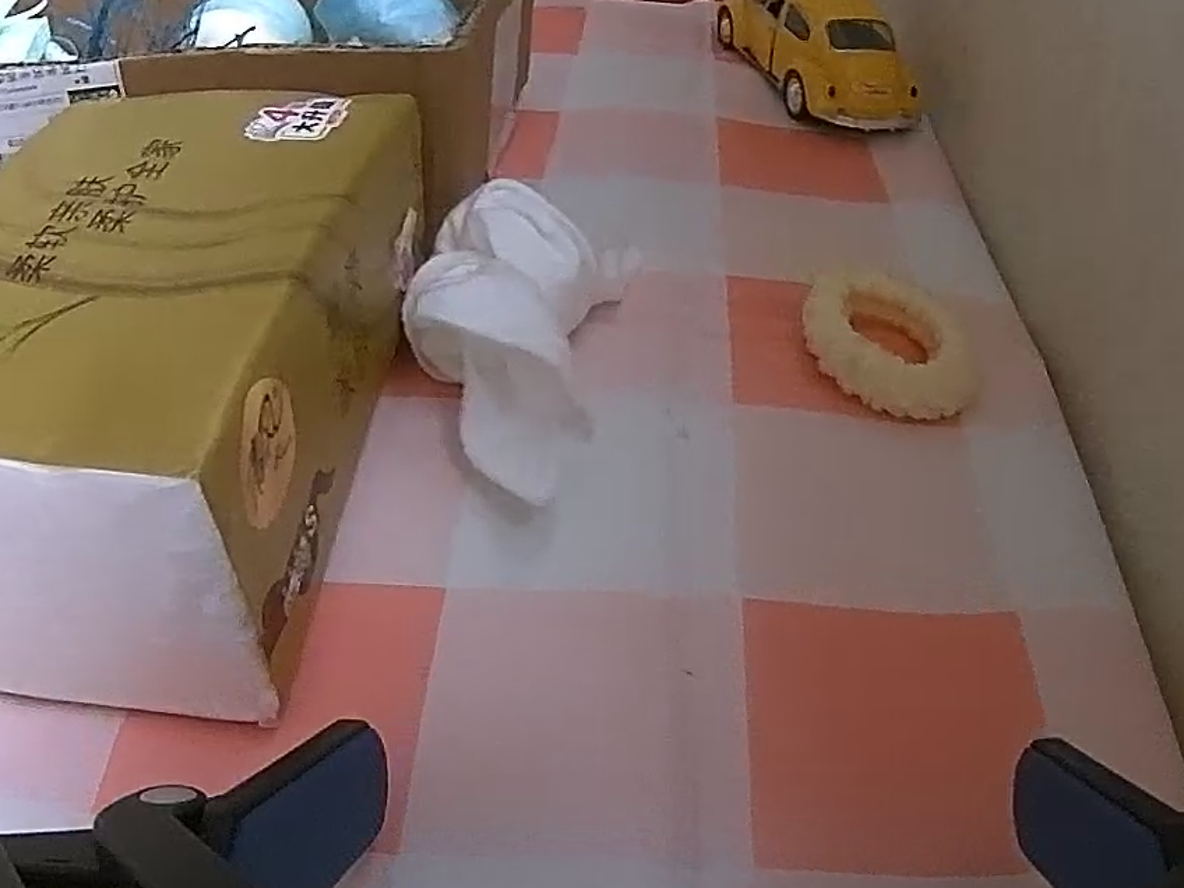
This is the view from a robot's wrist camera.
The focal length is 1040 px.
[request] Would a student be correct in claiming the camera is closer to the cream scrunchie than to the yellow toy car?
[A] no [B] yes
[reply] B
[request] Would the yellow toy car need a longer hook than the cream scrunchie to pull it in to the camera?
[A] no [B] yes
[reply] B
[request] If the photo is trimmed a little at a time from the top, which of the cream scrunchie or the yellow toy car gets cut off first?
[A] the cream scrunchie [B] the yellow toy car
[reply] B
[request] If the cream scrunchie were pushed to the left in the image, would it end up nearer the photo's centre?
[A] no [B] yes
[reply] B
